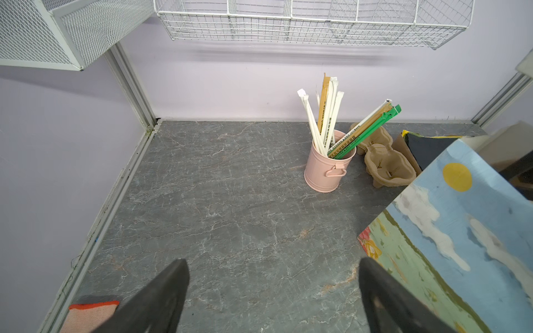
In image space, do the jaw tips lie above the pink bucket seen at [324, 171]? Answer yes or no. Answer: No.
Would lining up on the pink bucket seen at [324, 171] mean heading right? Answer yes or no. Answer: Yes.
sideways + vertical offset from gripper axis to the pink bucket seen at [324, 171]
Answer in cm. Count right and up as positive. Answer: (12.6, -11.2)
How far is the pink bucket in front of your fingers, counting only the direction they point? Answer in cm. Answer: 30.1
